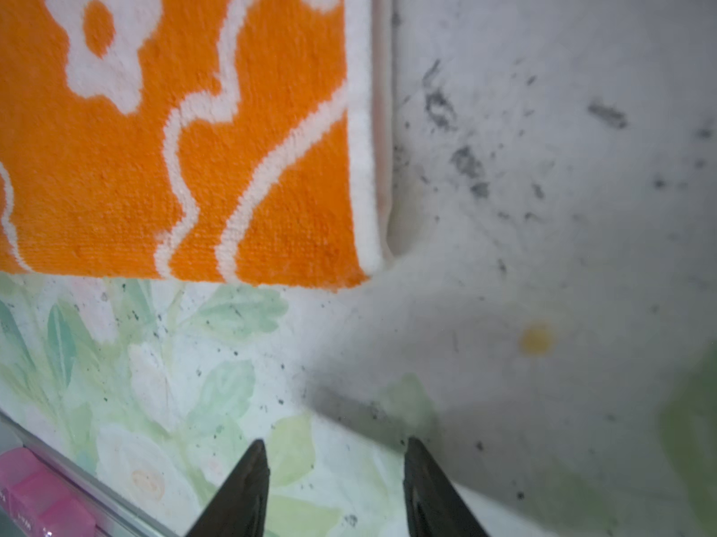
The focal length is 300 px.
For this image, is the camera closer to the spot at [356, 488] or not, when compared with the spot at [521, 367]? (yes/no)
Answer:
no
how far away is the spot at [200, 46] from the camera in this shot
Measure in m. Just the number.
Answer:
0.086
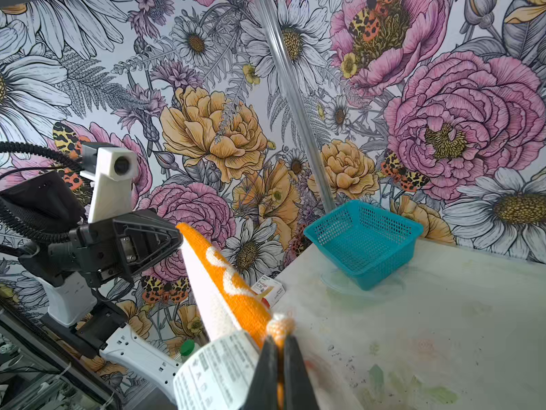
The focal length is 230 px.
For this image, is the camera closer to the spot at [326, 201] or not, when compared with the spot at [396, 118]? (yes/no)
Answer:
no
how far away is the spot at [159, 323] from the camera in this shot
Measure in m. Just the number.
Answer:
0.749
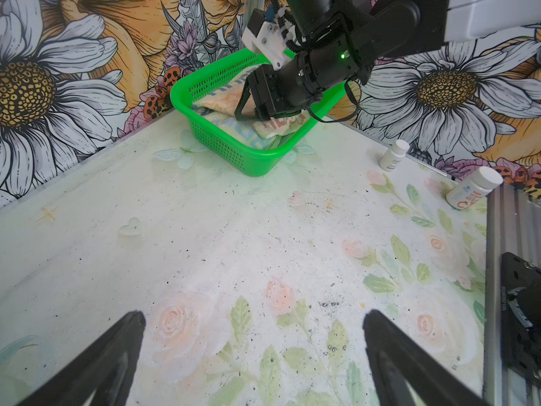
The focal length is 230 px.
For this image, is the camera closer to the spot at [144, 251] or not, when compared with the spot at [314, 42]? (yes/no)
Answer:
no
how far away is the spot at [145, 15] from the camera in this shot
Measure in m. Just the number.
Answer:
0.402
